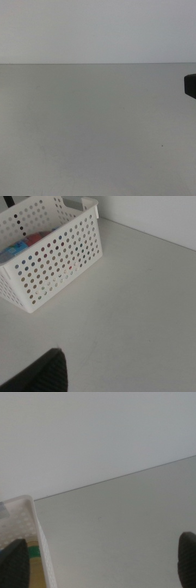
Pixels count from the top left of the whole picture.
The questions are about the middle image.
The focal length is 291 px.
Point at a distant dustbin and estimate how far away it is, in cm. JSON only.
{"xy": [30, 251], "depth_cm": 54.6}
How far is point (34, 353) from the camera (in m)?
0.53
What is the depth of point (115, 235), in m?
0.82
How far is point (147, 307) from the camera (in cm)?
59.0
